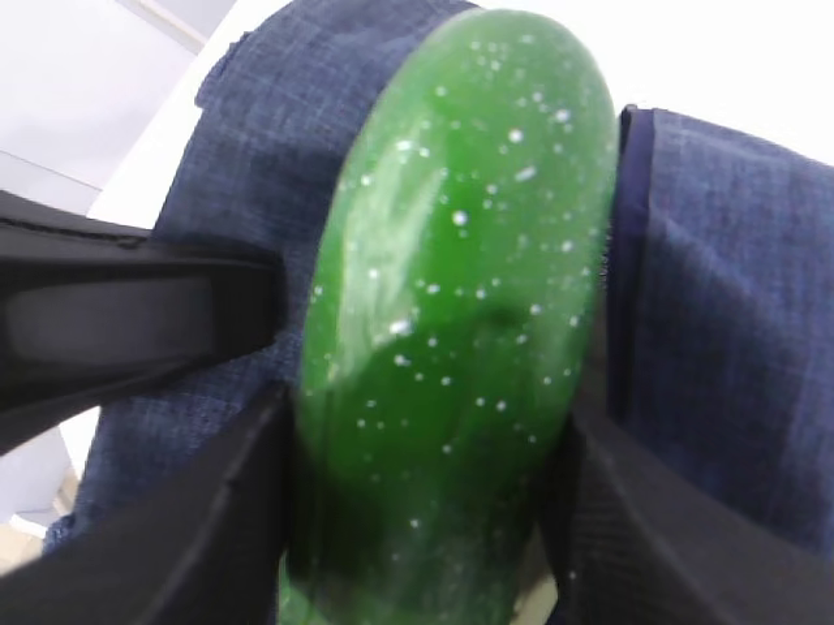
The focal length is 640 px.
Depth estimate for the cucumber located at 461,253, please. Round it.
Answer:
8 centimeters
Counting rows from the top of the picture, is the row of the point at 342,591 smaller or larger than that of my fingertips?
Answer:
larger
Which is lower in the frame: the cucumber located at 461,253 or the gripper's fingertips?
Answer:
the gripper's fingertips
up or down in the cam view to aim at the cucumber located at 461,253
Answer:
up
